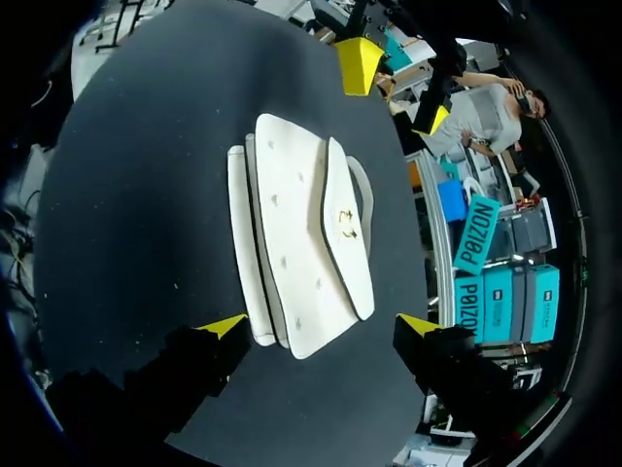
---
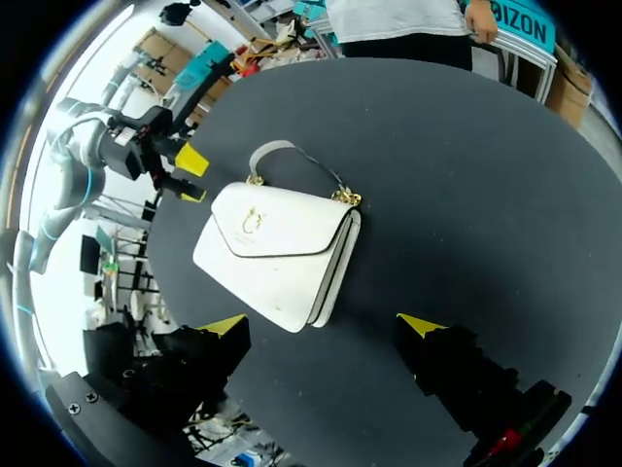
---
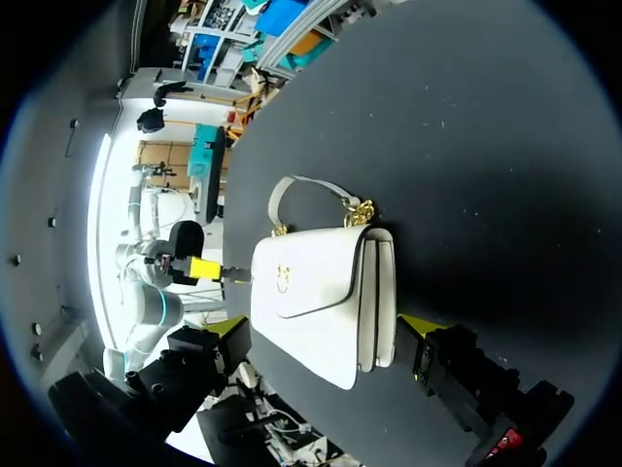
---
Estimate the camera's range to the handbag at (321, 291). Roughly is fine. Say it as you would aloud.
Sixteen centimetres.

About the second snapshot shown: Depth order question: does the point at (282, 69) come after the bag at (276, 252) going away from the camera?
Yep.

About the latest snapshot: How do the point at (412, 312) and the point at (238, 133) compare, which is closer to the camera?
The point at (412, 312).

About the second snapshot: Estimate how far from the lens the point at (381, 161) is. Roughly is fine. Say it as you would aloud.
Twenty-three centimetres.

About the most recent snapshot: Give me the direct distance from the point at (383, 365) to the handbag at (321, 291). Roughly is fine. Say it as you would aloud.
Ten centimetres.

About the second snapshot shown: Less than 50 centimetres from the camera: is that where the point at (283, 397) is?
Yep.

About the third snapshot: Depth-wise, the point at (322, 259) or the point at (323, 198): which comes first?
The point at (322, 259).

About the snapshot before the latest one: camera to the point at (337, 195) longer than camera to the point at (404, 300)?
Yep.

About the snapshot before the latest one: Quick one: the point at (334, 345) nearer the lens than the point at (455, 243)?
Nope.

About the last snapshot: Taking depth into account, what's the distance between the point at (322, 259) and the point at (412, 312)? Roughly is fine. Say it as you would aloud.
Nine centimetres.

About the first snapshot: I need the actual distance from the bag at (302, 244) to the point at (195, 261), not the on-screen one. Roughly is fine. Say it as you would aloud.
Nine centimetres.

